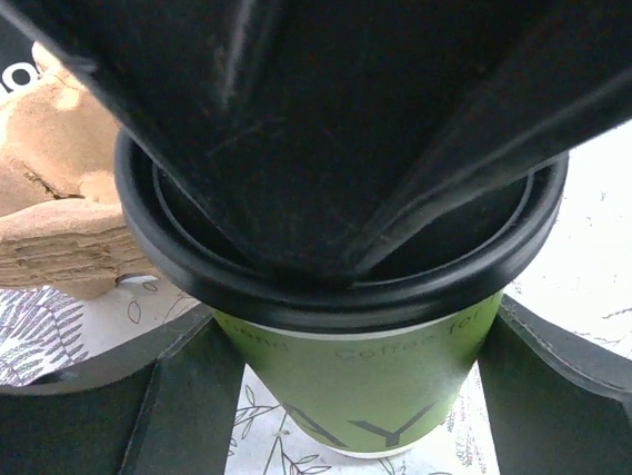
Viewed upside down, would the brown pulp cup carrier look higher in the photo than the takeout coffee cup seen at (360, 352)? no
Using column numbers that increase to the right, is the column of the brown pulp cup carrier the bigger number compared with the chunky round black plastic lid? no
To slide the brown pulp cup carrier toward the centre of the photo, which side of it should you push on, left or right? left
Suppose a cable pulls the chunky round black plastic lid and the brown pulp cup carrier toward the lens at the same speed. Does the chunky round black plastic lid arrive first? yes
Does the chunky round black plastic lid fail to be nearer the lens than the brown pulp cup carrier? no
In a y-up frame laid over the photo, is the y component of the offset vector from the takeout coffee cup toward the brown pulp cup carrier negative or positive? positive
